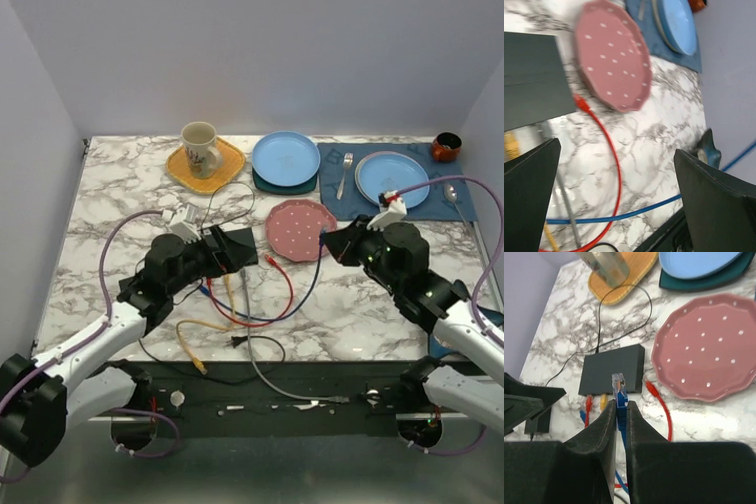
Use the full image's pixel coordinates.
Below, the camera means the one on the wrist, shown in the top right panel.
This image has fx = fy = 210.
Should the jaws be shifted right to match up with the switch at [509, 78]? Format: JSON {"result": false}
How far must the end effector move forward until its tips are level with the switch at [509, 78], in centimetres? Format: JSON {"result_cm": 9.0}
